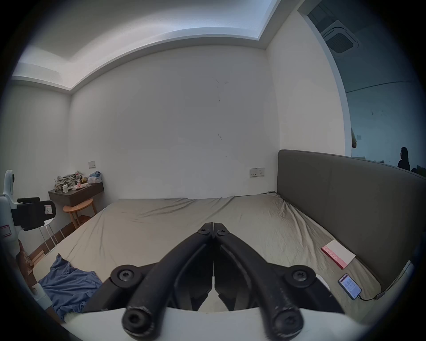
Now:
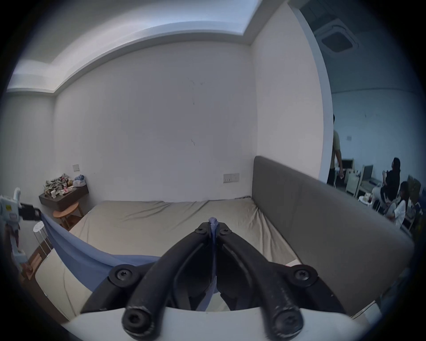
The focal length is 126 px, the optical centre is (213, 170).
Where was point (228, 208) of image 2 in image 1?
[256, 201]
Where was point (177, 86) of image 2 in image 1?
[203, 85]
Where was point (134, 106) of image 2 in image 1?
[160, 102]
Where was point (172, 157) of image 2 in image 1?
[199, 152]
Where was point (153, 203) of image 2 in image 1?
[177, 199]
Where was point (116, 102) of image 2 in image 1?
[140, 99]
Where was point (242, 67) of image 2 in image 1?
[261, 69]
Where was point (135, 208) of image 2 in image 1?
[158, 205]
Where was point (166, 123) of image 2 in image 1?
[193, 120]
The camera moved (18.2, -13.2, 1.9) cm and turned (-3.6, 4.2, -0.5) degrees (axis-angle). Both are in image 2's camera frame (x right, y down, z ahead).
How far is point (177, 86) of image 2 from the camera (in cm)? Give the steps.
In image 1: (203, 85)
Lens distortion: too large to triangulate
Depth ≈ 105.5 cm
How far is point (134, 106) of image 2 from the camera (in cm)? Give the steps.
In image 1: (160, 102)
Lens distortion: too large to triangulate
Depth ≈ 105.4 cm
